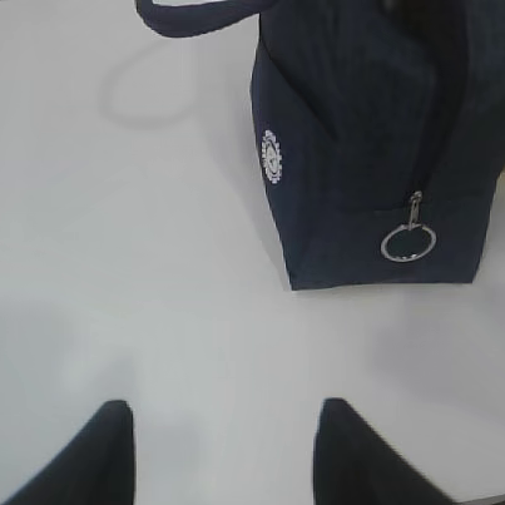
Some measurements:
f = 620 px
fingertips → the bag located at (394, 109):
228 millimetres
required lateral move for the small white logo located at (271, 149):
right
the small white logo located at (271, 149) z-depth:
400 millimetres
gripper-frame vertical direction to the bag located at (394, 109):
up
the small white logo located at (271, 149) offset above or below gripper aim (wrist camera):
up by 11 millimetres
